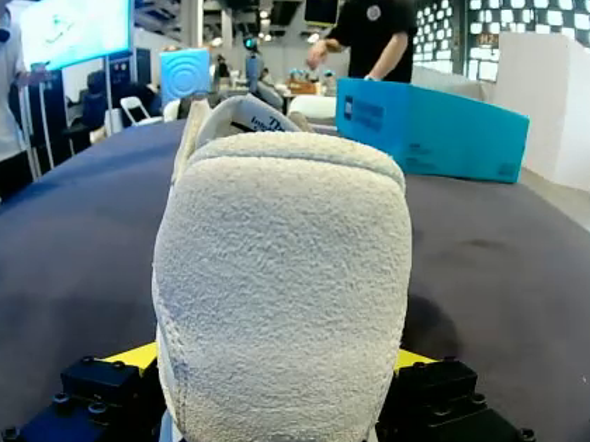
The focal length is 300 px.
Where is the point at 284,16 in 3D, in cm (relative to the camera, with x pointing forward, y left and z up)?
(571.4, 14.1, 480.1)

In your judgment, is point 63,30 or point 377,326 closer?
point 377,326

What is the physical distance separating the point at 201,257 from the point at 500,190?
1.720ft

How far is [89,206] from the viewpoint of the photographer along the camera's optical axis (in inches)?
11.58

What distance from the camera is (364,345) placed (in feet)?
0.207

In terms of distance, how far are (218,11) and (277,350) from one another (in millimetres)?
7701

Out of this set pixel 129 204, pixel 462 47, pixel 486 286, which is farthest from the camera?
pixel 462 47

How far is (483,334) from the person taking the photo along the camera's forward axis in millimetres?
154

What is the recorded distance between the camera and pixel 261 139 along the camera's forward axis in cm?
6.8

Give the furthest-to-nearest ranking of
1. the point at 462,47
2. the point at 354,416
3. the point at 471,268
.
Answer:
1. the point at 462,47
2. the point at 471,268
3. the point at 354,416

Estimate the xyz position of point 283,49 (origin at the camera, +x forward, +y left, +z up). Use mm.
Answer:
(5550, 187, 3654)

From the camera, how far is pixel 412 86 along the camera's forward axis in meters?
0.370

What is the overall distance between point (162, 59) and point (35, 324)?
322.7 cm

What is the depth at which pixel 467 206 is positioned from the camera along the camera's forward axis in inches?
13.27

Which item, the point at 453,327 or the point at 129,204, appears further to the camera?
the point at 129,204

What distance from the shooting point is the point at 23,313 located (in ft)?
0.446

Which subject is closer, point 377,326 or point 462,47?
point 377,326

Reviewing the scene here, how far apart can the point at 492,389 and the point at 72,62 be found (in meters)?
2.377

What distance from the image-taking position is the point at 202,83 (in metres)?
2.764

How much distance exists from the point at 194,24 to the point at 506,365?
6098 millimetres

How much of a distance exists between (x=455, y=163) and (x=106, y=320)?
50.5 cm

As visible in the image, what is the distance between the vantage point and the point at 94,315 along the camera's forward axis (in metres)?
0.151

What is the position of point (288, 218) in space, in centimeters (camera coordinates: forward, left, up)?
(6.3, 0.1, 0.1)
